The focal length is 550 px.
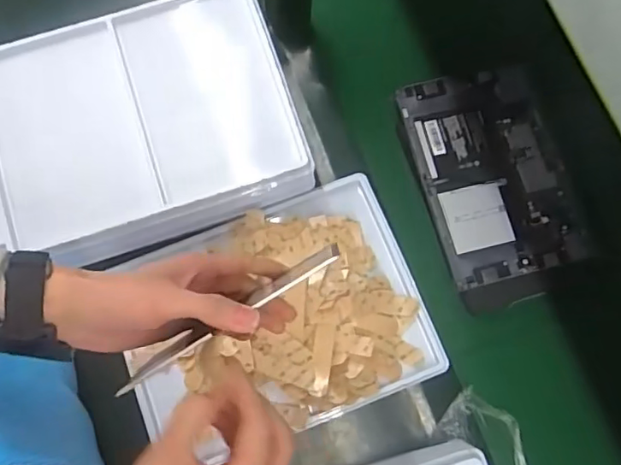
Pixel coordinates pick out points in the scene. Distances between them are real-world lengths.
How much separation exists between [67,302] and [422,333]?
38.1 cm

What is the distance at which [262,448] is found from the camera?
1.106ft

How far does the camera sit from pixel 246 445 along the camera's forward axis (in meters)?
0.33

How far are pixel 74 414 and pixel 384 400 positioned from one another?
31.8 centimetres

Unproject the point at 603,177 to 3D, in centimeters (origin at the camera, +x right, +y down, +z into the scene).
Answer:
(33.8, -6.4, 64.0)

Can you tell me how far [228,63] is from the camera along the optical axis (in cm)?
61.9

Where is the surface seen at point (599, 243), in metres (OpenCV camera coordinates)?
(0.328, 0.012, 0.630)

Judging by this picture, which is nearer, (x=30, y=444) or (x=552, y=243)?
(x=30, y=444)

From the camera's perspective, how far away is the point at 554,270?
24.59 inches

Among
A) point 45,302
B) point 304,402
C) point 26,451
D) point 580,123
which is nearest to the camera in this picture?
point 45,302

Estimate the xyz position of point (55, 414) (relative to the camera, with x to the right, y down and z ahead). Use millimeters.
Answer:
(-219, 156, 475)

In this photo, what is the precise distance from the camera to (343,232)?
621mm

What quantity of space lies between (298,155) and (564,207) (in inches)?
12.51

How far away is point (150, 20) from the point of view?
2.050ft

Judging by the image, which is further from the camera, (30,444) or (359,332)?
(359,332)

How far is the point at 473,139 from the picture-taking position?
25.91 inches

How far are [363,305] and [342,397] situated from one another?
10.0 cm

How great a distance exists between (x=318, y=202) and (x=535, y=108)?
0.939 ft

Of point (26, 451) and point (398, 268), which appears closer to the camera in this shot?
point (26, 451)

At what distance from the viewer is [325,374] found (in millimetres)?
592

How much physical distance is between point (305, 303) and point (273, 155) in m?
0.16

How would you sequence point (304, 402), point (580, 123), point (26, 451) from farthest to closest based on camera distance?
point (580, 123) > point (304, 402) > point (26, 451)

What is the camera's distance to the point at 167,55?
0.62 meters
